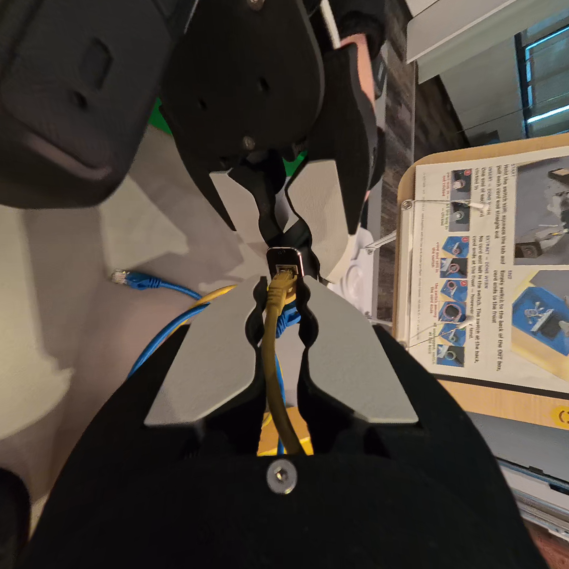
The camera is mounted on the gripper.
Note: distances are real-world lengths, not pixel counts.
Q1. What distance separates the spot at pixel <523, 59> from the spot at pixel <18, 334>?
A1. 491.8 cm.

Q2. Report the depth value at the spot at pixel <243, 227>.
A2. 16.1 cm.

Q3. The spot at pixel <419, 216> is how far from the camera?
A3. 35.9 cm.

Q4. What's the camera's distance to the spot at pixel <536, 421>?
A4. 29.7 cm.

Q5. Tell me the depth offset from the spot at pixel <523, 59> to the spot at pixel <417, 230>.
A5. -275.4 cm.

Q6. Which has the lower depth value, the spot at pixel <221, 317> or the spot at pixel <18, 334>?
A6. The spot at pixel <221, 317>.

